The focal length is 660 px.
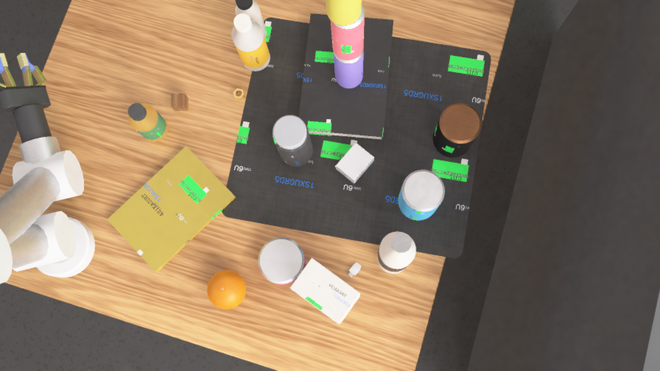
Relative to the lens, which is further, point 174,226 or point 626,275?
point 174,226

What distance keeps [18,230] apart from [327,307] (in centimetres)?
48.7

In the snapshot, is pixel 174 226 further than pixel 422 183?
Yes

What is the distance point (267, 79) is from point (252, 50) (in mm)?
102

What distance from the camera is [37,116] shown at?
119.0cm

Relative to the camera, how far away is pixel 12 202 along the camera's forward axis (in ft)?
3.335

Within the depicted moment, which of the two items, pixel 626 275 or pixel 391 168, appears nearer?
pixel 626 275

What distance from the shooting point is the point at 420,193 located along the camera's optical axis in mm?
1135

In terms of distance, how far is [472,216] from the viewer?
6.741ft

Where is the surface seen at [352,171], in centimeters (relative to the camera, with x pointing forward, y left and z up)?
(123.1, -4.2, 2.5)

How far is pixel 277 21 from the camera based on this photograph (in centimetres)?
132.8

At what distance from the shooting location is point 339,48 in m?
1.095

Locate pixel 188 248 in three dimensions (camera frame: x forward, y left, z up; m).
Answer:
(1.243, 0.267, -0.119)

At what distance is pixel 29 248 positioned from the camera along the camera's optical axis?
1033 mm

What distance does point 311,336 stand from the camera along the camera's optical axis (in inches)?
47.31

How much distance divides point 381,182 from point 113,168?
1.700 ft

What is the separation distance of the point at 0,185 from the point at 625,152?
3.792 feet
